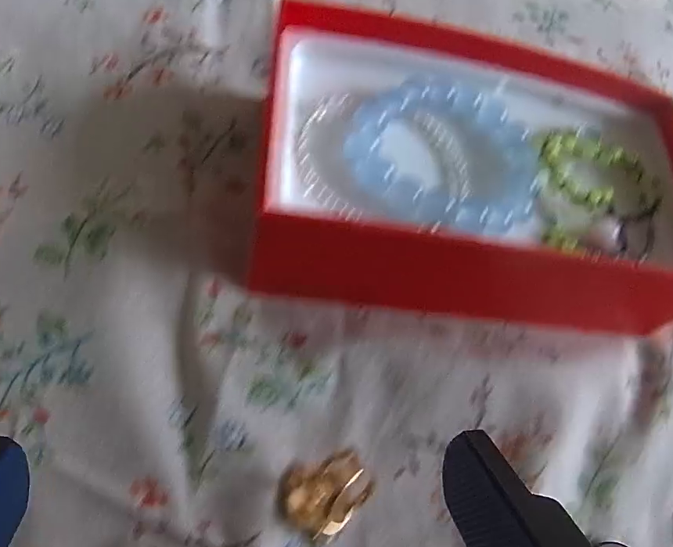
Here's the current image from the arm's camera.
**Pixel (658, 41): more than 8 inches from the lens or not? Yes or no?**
Yes

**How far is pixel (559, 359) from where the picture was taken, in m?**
0.216 metres

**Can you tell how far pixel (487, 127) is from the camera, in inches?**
8.3 inches

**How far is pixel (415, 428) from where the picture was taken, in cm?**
19.4 centimetres

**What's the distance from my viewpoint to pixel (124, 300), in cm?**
18.5 centimetres

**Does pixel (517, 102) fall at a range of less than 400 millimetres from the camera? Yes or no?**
Yes

